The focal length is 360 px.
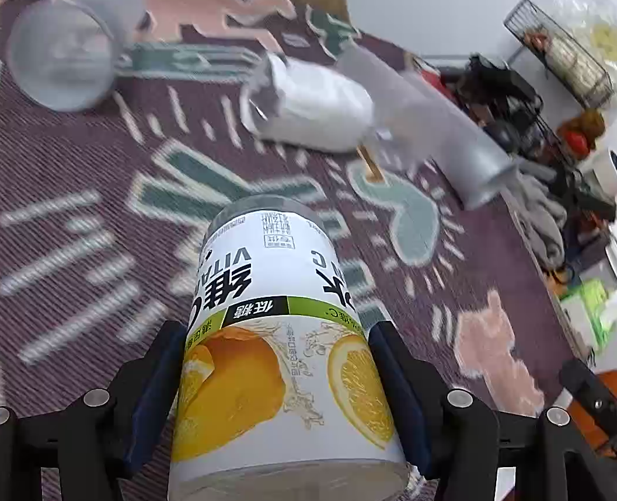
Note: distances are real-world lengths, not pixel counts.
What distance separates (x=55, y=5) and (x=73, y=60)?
44 mm

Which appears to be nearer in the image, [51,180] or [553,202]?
[51,180]

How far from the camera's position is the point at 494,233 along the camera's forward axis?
0.403 m

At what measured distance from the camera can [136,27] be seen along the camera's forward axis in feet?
0.910

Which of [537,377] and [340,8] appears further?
[340,8]

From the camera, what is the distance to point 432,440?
67mm

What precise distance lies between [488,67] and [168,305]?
2.016 feet

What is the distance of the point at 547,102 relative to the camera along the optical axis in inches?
26.92

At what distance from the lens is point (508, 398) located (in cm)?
27.7

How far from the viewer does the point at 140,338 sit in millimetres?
165

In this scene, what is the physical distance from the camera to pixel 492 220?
0.420m

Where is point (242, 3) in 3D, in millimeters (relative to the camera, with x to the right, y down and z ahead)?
(-77, -313, 371)

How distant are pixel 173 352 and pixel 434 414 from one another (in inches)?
2.82

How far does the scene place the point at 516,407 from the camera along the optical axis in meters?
0.277

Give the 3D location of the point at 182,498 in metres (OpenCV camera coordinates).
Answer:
(-0.028, 0.059, 0.066)

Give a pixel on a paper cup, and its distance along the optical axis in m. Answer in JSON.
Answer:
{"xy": [282, 353], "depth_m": 0.083}

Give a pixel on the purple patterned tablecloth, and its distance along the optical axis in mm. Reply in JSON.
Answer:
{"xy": [10, 237], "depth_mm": 148}

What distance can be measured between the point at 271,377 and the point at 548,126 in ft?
3.007

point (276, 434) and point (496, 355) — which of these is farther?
point (496, 355)
